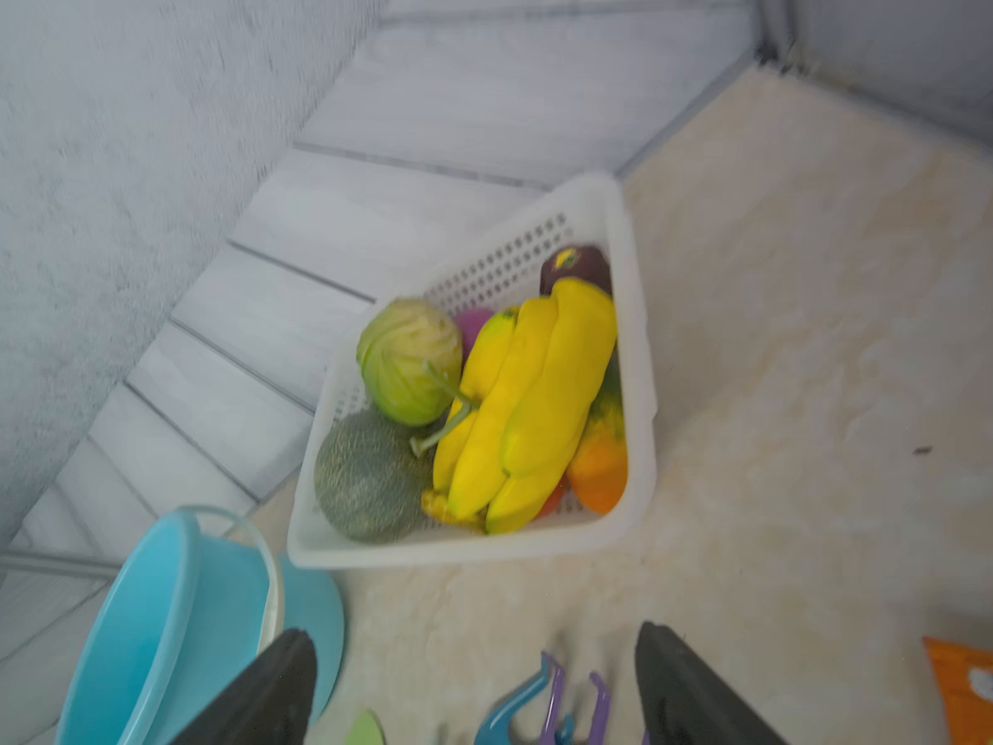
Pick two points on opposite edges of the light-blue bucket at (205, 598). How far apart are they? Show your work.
Physical span ≈ 24.0 cm
Edges: (94, 626), (344, 626)
Apparent span = 344 - 94 = 250 px
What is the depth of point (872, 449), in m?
0.234
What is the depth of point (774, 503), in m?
0.253
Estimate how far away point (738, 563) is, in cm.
25.3
